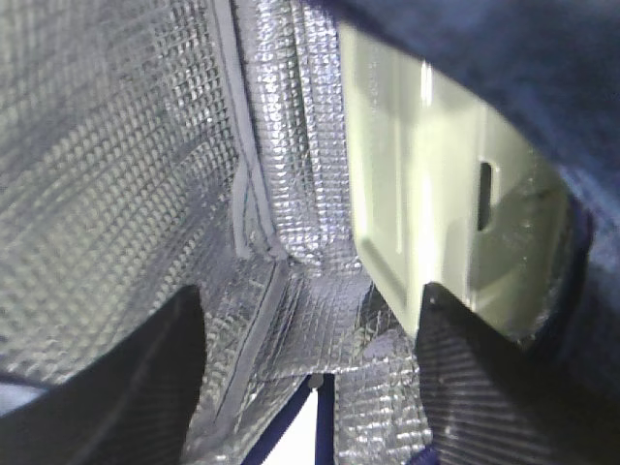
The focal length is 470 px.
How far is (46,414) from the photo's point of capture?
69 mm

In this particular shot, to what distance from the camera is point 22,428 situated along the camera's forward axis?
0.065 meters

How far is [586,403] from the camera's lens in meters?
0.070

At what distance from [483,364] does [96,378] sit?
0.214 feet

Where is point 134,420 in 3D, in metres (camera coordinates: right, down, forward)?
(-0.029, 0.033, 0.078)

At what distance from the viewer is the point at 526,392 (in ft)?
0.240

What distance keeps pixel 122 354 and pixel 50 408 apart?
0.017 metres

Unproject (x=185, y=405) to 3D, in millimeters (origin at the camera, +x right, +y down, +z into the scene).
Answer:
(-28, 42, 105)

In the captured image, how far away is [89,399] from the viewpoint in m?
0.073

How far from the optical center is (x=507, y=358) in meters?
0.083

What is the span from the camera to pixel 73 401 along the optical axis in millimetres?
72

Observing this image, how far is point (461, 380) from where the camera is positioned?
9.1 cm

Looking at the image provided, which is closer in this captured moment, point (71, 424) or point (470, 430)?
point (71, 424)

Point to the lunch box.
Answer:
(436, 194)

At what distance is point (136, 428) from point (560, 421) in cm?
6.4

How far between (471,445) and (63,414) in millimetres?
69
